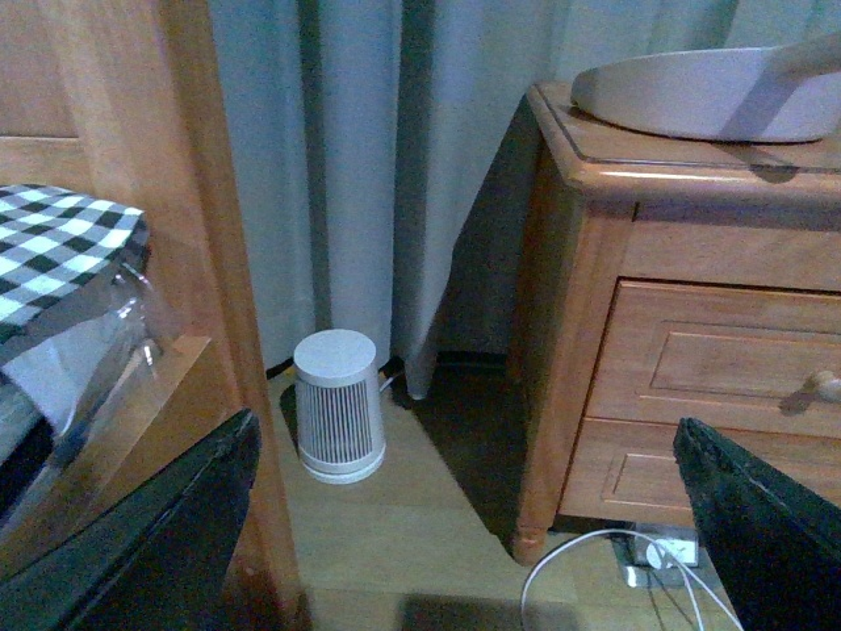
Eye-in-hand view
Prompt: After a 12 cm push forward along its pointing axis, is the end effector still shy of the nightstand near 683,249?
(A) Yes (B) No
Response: (A)

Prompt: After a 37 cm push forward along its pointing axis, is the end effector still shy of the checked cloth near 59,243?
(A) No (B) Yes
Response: (A)

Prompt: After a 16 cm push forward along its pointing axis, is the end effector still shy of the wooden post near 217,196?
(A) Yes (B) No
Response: (A)

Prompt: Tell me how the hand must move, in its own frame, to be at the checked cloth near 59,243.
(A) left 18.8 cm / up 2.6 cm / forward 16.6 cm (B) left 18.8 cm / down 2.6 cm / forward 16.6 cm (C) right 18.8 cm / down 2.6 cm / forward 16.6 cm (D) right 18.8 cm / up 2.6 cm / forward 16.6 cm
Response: (B)

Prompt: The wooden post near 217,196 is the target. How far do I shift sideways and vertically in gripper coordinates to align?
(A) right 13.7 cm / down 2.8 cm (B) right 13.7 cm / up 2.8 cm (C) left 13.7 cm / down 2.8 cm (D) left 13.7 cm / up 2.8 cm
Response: (C)

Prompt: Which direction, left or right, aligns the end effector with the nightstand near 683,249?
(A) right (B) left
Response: (A)

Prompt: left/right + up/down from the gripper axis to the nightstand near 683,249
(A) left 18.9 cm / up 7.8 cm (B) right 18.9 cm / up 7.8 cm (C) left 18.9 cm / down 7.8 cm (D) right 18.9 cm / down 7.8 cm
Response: (D)

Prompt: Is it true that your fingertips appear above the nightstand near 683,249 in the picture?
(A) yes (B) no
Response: (B)

